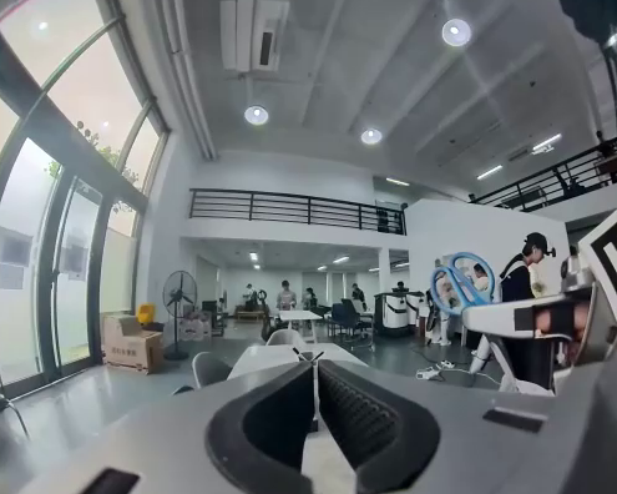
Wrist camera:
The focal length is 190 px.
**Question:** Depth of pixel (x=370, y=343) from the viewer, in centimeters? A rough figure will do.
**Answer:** Approx. 339 cm

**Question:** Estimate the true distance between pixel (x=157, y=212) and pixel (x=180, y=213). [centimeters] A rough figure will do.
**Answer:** Approx. 90 cm

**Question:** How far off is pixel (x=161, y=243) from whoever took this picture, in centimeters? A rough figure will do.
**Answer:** Approx. 309 cm

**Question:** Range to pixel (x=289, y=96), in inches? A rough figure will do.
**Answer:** Approx. 162 in

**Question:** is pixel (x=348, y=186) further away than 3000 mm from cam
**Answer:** Yep

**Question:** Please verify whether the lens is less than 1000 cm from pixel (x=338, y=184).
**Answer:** Yep

